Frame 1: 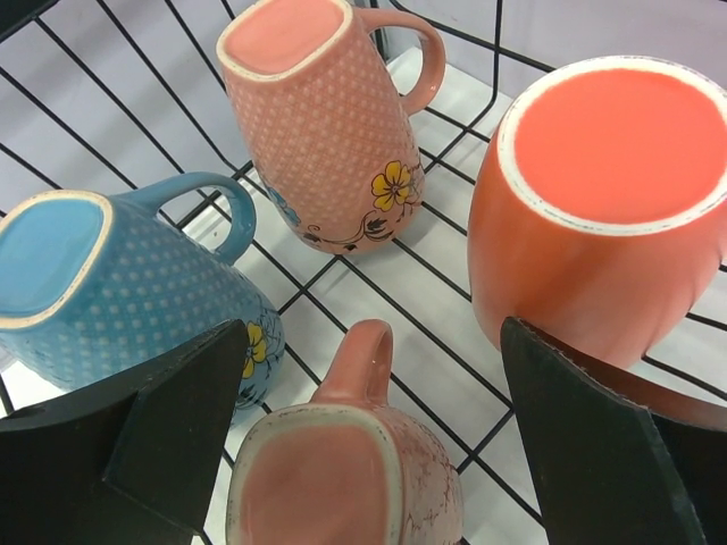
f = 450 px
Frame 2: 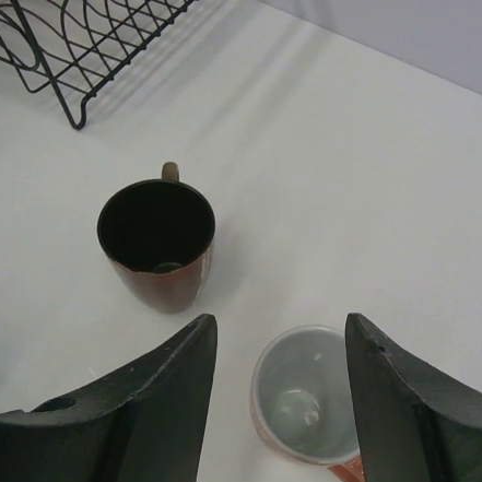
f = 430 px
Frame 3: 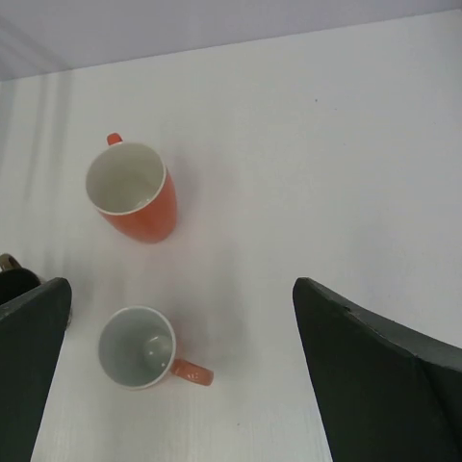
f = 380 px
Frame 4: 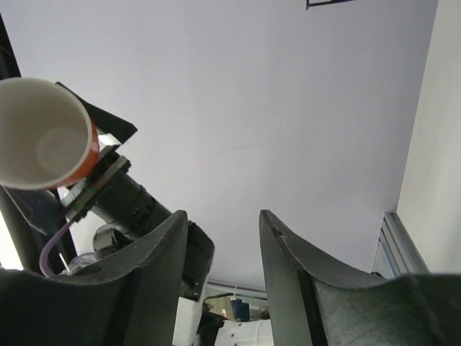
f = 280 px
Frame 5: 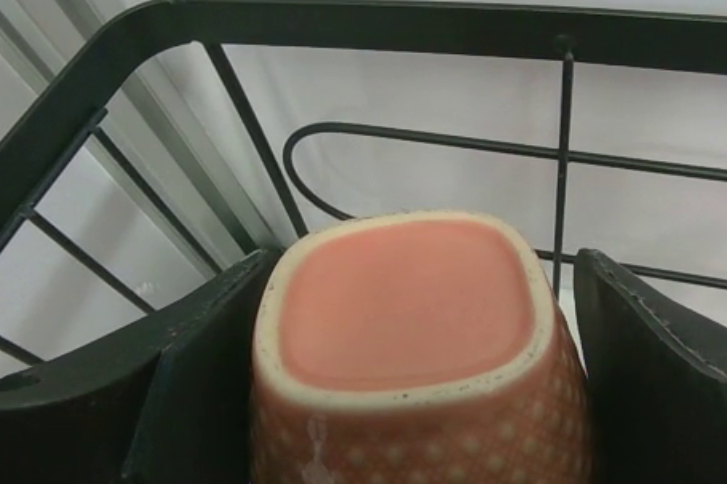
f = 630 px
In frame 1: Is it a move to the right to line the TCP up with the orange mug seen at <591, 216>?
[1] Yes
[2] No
[1]
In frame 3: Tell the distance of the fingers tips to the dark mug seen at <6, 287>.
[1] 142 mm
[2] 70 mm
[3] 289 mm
[3]
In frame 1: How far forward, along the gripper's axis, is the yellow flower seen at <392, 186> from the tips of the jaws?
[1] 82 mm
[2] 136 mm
[1]
